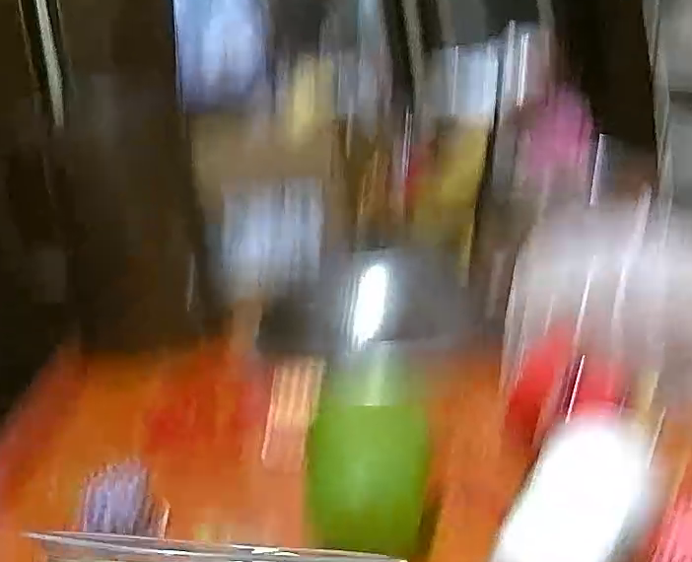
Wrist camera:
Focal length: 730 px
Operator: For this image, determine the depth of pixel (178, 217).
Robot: The camera is separated from pixel (178, 217) by 65.7 cm.
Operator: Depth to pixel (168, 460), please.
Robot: Pixel (168, 460) lies at roughly 46.6 cm from the camera.
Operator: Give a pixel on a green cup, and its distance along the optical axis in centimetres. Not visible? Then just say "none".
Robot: (367, 471), 33.3 cm
